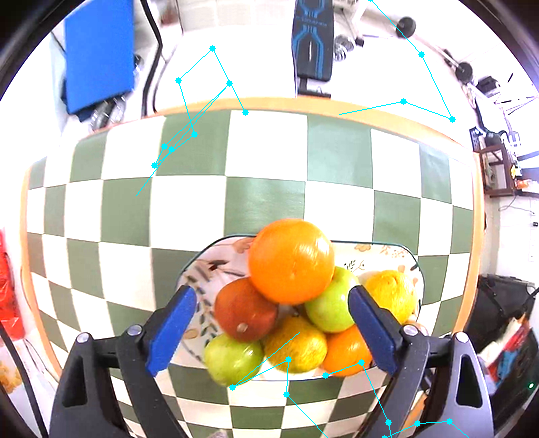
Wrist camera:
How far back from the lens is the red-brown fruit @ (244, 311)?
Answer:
14.4cm
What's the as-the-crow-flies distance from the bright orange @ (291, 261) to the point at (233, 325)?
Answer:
6.9cm
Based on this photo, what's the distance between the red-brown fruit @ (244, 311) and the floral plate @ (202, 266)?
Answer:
6.1cm
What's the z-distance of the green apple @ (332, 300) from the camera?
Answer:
15.3cm
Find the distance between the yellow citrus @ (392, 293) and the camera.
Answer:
15.8cm
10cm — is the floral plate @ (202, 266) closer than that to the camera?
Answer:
no
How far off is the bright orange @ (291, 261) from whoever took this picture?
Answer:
12.9cm
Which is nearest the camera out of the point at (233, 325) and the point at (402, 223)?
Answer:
the point at (233, 325)
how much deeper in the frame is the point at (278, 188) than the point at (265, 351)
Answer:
3.7cm
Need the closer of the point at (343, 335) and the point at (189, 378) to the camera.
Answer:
the point at (343, 335)
